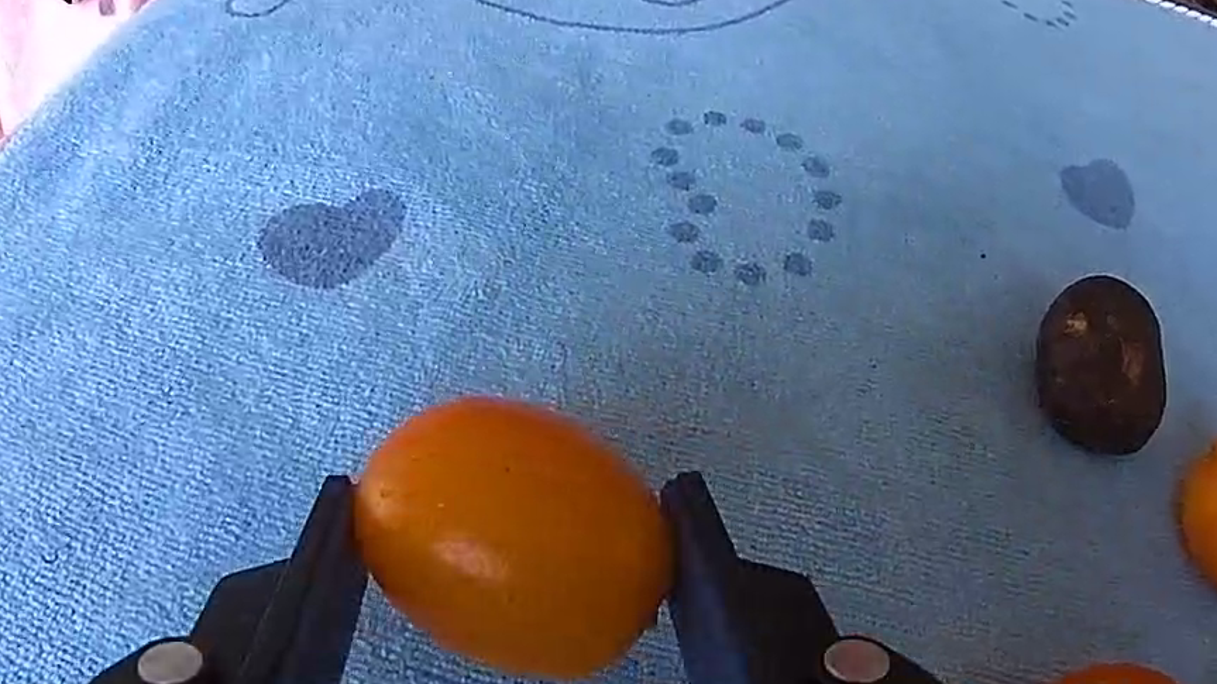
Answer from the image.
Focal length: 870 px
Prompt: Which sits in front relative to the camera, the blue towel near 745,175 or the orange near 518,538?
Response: the orange

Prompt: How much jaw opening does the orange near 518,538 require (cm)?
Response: 4.3cm

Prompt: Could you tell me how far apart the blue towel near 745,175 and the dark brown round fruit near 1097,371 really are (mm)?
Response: 107mm

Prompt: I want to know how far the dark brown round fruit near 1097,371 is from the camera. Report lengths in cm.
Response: 16.1cm

